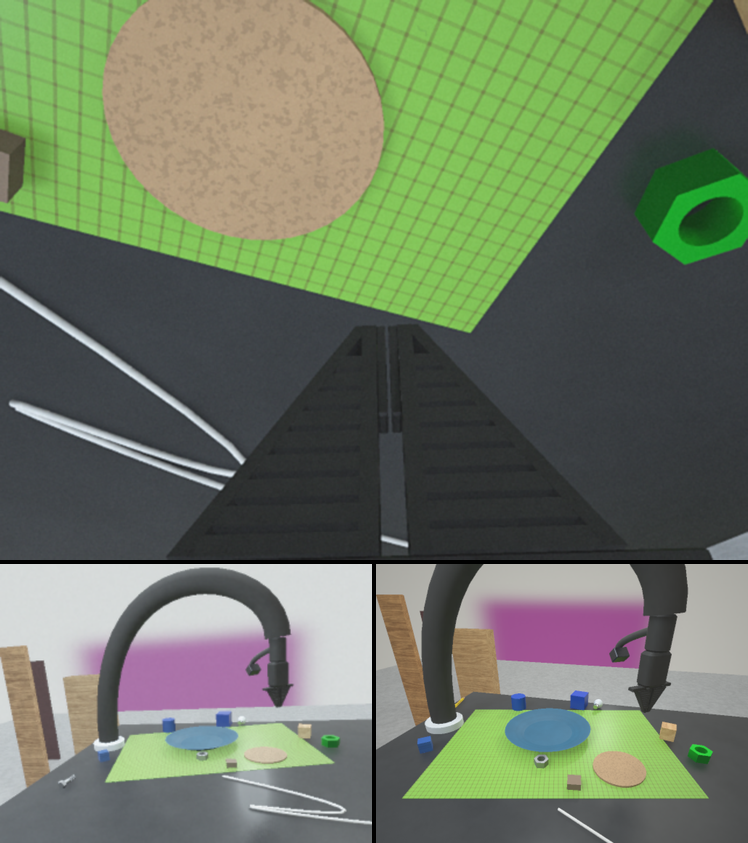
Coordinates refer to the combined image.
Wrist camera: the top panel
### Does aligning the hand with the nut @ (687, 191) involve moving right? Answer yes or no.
yes

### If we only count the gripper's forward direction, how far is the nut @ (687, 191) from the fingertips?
96 mm

